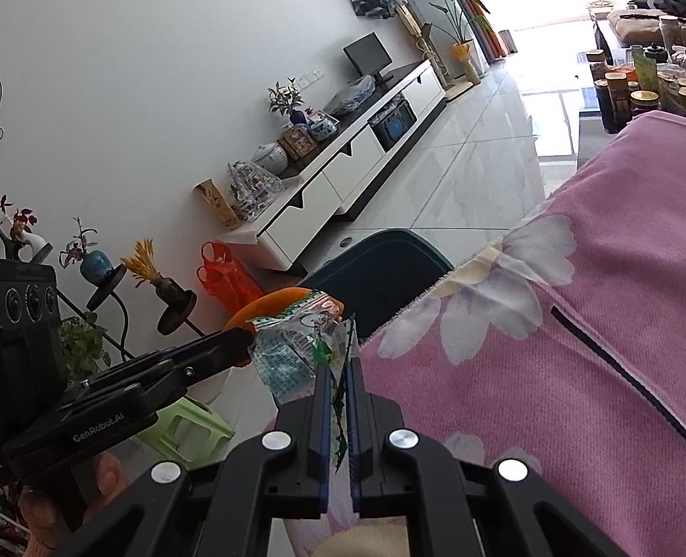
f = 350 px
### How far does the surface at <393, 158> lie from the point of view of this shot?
About 212.1cm.

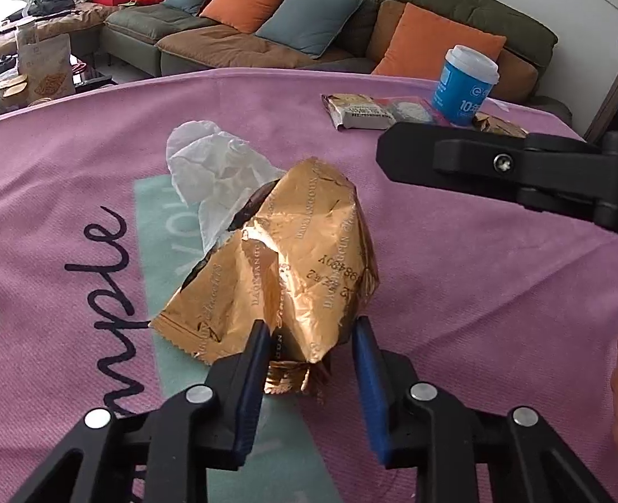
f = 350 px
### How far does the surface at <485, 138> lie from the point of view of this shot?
About 7.3cm.

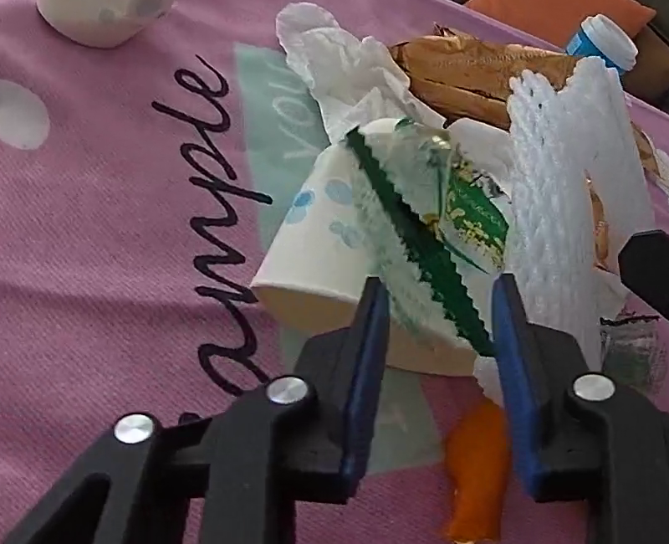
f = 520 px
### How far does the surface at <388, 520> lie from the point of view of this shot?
About 13.4cm.

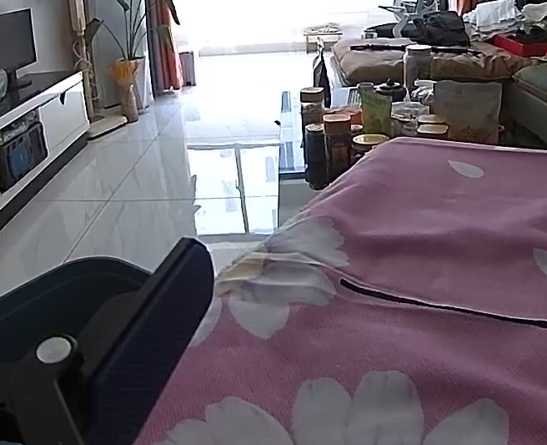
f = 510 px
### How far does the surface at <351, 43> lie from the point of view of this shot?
About 289.3cm.

